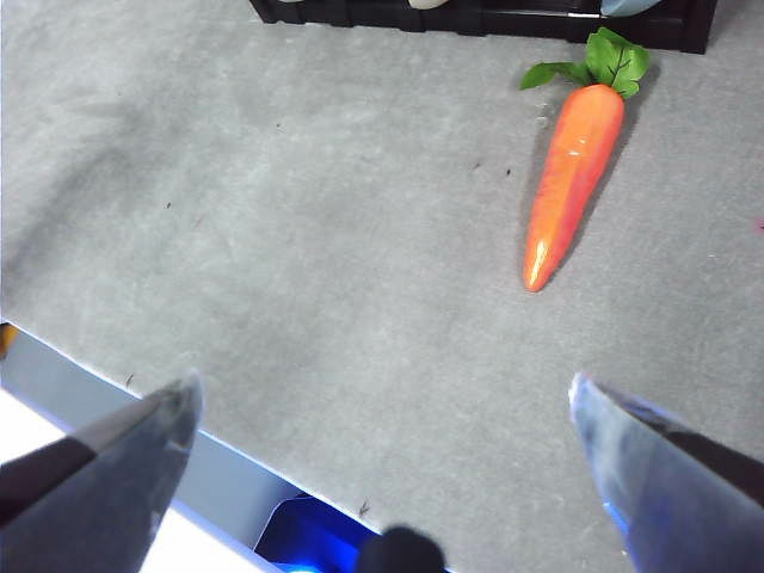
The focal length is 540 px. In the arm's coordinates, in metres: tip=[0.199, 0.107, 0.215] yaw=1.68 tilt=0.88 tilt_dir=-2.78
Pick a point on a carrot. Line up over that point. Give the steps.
Carrot: at (616, 62)
Spot straight below the gripper: (488, 488)
Offset right in the image ≈ 0.108 m
Offset up in the image ≈ 0.261 m
Image right, in the arm's axes = (cos(yaw), sin(yaw)) = (cos(1.68), sin(1.68)) = (-0.109, 0.994)
Image up, in the arm's axes = (-sin(yaw), cos(yaw)) = (-0.994, -0.109)
Move = offset right × image right + offset up × image up = 0.108 × (-0.109, 0.994) + 0.261 × (-0.994, -0.109) = (-0.271, 0.079) m
Goal = tip + move = (0.199, 0.107) + (-0.271, 0.079) = (-0.072, 0.186) m
Distance to move = √((-0.271)² + 0.079²) = 0.282 m
Lined up before the move (within 0.02 m)? 0.282 ≥ 0.02, so no
